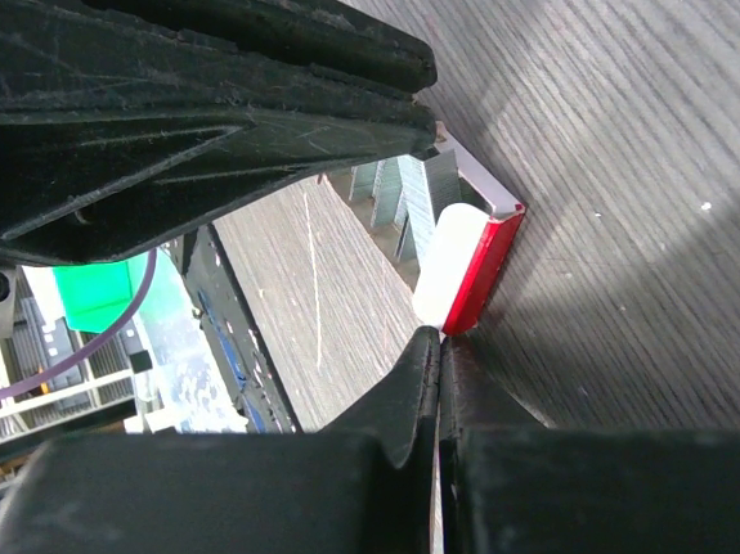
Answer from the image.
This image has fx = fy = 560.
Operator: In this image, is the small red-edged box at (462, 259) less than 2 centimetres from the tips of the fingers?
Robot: No
